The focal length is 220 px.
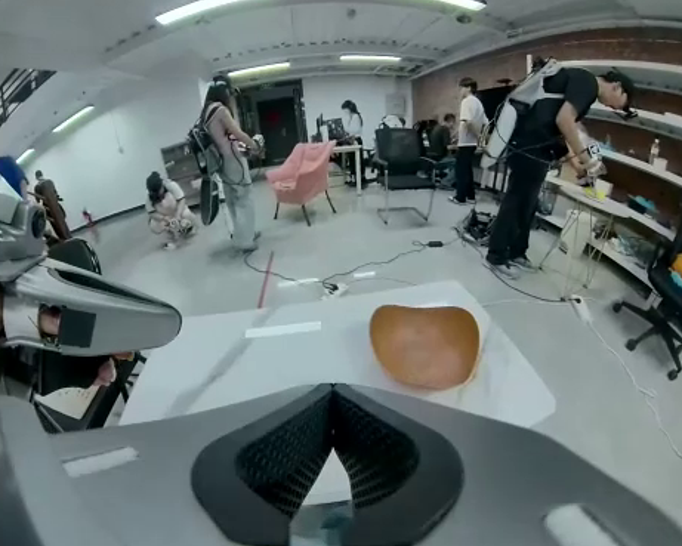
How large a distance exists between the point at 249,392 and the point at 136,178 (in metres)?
5.103

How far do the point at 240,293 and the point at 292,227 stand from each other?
1.157m

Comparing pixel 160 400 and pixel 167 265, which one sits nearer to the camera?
pixel 160 400

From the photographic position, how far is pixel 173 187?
2.097 metres

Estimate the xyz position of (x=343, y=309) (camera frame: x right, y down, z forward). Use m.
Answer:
(0.009, 0.107, 0.642)

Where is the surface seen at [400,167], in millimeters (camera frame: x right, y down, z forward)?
(644, -1137, 2259)

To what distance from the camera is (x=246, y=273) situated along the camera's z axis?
169.8cm

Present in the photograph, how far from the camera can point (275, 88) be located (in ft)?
14.369

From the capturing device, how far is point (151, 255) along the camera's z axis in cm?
220.9

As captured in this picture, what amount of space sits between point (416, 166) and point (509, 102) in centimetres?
139.9

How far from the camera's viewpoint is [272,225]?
8.232 feet

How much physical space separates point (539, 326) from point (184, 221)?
3.328 m

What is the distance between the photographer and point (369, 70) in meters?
4.152

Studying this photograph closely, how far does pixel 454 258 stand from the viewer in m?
1.647

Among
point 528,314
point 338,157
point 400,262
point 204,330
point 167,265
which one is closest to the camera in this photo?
point 204,330

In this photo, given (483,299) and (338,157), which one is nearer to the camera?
(483,299)

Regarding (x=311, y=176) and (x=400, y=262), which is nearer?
(x=400, y=262)

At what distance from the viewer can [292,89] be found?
445.8 centimetres

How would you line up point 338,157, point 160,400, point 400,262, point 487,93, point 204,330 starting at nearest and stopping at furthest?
1. point 160,400
2. point 204,330
3. point 400,262
4. point 487,93
5. point 338,157

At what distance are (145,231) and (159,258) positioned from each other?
1571mm

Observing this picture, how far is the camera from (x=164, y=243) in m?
2.443

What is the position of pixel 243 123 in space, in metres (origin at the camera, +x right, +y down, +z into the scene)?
(-2.411, -3.729, 4.689)

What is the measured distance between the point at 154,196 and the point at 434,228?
117.37 inches
